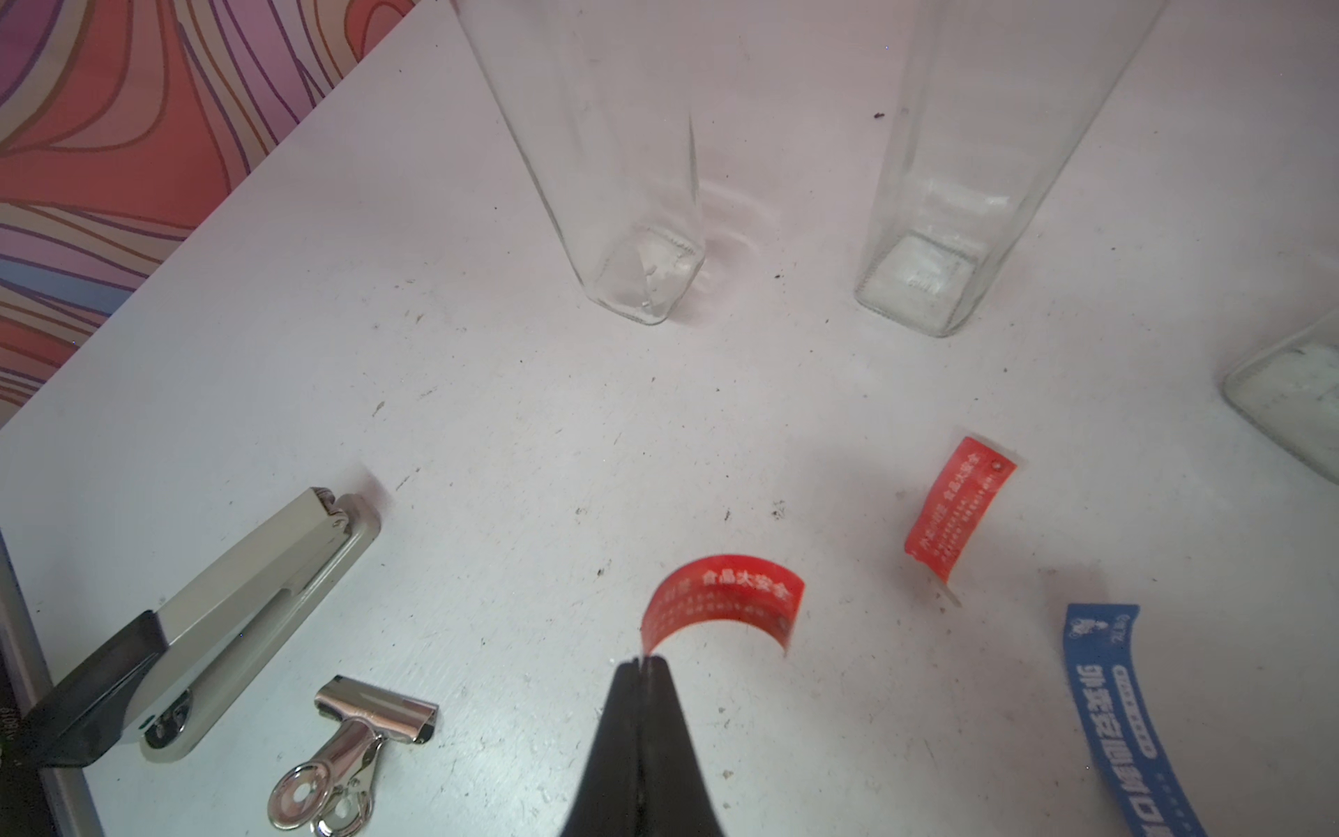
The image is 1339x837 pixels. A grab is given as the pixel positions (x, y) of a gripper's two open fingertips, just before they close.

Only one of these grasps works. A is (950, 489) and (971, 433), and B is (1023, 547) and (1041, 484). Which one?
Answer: A

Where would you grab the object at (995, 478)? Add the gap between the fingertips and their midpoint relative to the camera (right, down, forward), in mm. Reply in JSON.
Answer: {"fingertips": [[955, 502], [996, 437]], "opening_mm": 35, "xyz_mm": [144, 21, 204]}

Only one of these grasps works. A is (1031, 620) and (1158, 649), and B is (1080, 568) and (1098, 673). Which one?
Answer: A

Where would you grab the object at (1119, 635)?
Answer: [[1035, 615], [1145, 623]]

